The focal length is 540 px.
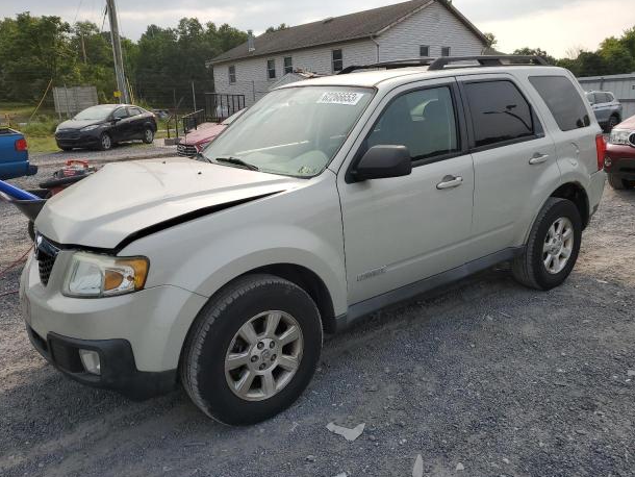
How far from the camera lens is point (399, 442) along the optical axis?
2.76 metres

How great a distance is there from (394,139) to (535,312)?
195 cm

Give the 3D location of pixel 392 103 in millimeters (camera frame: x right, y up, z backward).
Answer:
(477, 851, -3384)

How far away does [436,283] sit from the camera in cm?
373

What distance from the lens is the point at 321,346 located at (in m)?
3.06

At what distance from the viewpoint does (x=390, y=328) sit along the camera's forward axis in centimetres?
404

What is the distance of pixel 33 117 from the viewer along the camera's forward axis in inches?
1174

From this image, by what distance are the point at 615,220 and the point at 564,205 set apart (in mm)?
3304

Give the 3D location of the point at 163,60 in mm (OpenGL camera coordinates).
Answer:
(-18345, 21206, -63840)

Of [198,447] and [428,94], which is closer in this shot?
[198,447]

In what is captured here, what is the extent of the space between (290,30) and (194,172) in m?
35.9

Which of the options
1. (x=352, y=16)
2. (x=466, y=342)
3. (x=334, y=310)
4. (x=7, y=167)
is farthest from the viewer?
(x=352, y=16)

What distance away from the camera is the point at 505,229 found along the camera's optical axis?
4.09 meters

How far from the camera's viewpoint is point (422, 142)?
139 inches

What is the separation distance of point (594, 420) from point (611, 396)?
0.31 m

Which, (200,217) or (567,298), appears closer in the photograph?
(200,217)

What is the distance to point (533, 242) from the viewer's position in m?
4.33

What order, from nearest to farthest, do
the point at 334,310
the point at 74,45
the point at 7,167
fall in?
the point at 334,310 < the point at 7,167 < the point at 74,45

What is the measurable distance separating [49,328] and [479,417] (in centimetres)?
228

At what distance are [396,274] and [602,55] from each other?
196 feet

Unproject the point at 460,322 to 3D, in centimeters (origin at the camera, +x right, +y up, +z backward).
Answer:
(110, -64, -412)

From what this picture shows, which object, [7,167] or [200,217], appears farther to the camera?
[7,167]

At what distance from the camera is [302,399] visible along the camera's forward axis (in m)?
3.14
